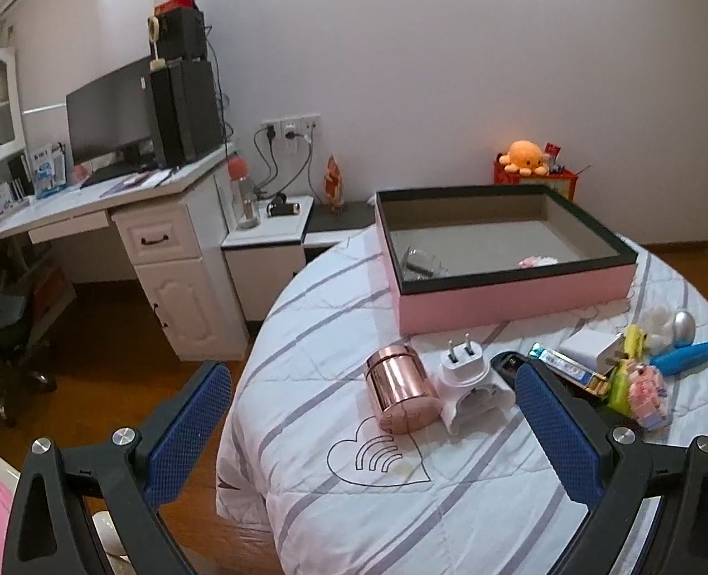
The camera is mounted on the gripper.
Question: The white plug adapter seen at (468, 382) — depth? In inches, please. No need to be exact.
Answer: It's roughly 9 in from the lens.

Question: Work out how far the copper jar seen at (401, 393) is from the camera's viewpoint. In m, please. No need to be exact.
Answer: I'd estimate 0.22 m.

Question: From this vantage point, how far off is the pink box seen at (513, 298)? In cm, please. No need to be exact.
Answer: The depth is 30 cm.

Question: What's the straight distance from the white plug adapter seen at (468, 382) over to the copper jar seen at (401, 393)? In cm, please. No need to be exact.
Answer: It comes to 5 cm.

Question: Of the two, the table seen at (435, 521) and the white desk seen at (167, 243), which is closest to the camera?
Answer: I'd say the table.

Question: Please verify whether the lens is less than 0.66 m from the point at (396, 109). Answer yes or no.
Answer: no

